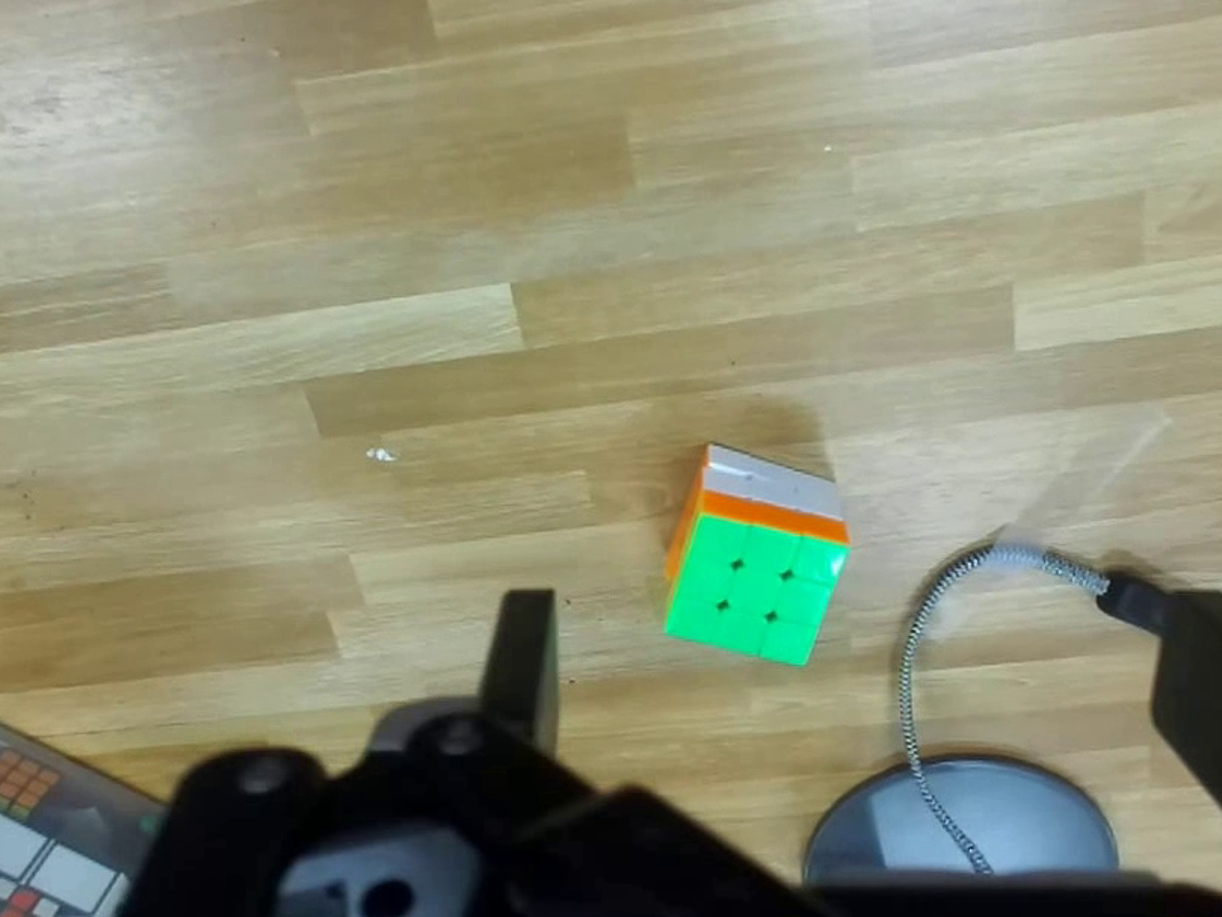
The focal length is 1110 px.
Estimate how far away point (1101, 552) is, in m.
0.45
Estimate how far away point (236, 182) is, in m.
0.39
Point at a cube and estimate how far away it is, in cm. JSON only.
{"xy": [759, 549], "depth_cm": 39.2}
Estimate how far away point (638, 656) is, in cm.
48.3
